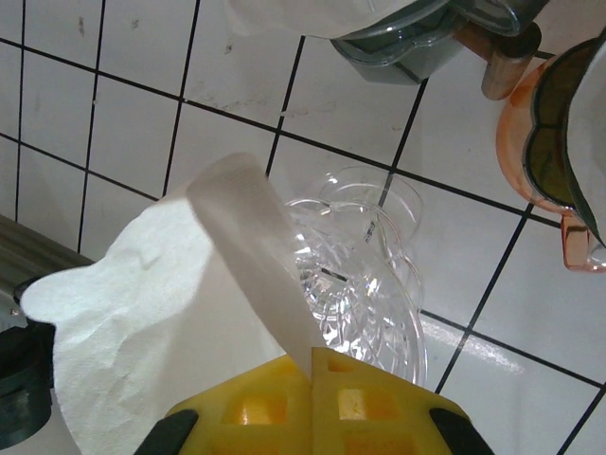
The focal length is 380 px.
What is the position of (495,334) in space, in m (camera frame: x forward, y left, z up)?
(0.290, -0.151, -0.080)

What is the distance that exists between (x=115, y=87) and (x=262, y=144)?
16.5cm

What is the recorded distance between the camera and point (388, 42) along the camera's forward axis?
182mm

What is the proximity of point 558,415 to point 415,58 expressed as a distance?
28.7 cm

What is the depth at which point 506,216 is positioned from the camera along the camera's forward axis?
269 millimetres

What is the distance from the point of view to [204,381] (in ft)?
0.337

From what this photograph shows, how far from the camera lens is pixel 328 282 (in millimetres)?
225

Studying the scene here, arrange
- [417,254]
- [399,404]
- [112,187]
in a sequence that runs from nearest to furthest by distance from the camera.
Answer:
[399,404] < [417,254] < [112,187]

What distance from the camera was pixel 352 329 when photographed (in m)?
0.226

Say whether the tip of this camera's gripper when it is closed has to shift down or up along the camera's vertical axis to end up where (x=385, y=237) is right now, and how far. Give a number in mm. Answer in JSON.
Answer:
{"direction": "up", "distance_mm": 30}

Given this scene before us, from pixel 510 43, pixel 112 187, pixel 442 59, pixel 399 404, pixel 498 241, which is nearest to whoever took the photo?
pixel 399 404

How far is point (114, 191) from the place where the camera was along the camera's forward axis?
38.6 centimetres

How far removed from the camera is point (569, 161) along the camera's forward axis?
10.2cm

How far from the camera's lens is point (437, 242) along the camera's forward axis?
0.289 meters

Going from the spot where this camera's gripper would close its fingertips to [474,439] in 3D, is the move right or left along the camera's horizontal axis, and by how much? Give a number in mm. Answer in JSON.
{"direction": "right", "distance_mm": 23}

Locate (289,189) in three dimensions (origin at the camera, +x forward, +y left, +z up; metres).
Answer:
(0.321, 0.012, 0.036)

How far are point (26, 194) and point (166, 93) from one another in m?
0.233

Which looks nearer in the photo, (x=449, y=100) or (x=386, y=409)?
(x=386, y=409)

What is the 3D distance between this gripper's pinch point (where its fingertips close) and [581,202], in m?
0.091

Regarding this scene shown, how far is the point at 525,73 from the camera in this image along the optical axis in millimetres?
243

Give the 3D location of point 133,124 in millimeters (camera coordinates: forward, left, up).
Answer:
(360, 164, 103)

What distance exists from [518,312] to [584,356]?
0.178 ft

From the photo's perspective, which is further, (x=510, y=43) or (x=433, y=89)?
(x=433, y=89)

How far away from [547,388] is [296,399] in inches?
11.95

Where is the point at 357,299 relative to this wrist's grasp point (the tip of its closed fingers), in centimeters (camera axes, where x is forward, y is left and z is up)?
(13.2, -3.1, -0.6)
